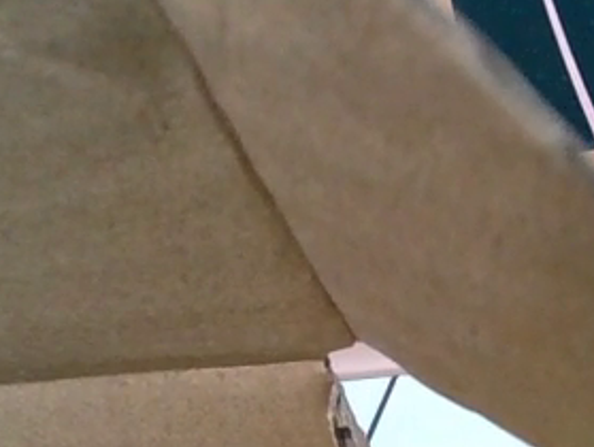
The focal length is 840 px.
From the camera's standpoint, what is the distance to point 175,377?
0.10m

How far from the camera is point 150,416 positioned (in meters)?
0.11

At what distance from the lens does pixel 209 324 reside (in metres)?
0.10

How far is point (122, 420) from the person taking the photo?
112 millimetres

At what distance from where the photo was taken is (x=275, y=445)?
10.2cm

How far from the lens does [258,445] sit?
10.4cm

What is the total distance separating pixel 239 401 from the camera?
0.10 m

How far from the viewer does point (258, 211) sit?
8.8 centimetres

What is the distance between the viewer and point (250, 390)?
10.0 cm
